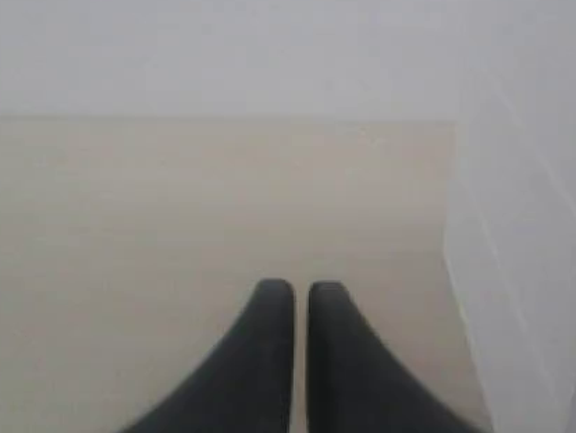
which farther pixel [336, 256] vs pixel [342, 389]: Pixel [336, 256]
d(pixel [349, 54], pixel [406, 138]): 3.2 in
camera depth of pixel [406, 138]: 21.5 in
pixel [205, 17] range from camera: 20.3 in
